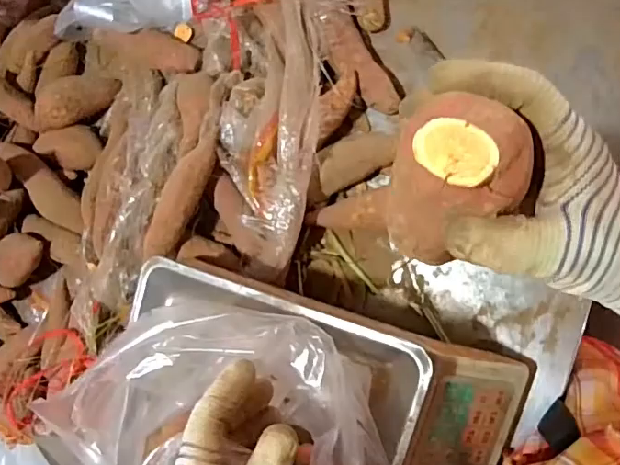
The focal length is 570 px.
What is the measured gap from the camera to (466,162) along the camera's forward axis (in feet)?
0.655

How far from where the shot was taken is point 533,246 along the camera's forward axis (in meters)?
0.215

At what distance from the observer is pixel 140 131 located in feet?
1.853

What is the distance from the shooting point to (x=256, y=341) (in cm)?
33.6
